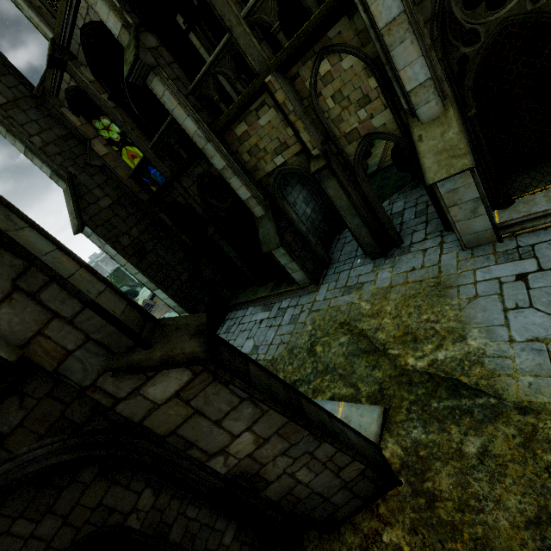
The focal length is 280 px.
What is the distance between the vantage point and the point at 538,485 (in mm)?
3656

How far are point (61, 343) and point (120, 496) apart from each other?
2208 millimetres

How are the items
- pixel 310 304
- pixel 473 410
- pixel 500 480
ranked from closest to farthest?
pixel 500 480, pixel 473 410, pixel 310 304

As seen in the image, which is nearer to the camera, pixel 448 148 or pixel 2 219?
pixel 2 219

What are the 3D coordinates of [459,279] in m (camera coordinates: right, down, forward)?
(4.73, 0.10, 7.08)

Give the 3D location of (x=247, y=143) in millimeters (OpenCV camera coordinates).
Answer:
(-923, -4358, 9086)

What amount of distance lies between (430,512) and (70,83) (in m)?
16.3

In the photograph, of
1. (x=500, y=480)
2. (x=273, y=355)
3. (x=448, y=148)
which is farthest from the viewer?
(x=273, y=355)

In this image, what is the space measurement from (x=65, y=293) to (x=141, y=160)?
1094cm

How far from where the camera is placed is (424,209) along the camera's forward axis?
10250 mm

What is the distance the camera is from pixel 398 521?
167 inches

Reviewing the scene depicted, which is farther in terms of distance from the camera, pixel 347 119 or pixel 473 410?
pixel 347 119

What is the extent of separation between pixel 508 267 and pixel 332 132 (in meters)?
5.63

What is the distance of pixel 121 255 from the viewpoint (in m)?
11.8

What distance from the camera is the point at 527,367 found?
487 centimetres

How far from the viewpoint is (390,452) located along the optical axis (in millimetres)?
5055

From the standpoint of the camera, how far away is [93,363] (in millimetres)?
2732

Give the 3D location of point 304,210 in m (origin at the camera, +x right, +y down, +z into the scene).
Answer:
(1.25, -2.83, 11.98)

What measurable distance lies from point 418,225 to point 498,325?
198 inches

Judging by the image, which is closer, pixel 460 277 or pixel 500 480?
pixel 500 480

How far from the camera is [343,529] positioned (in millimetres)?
4555

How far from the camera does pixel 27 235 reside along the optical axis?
254cm

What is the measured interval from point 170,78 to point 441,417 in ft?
36.2
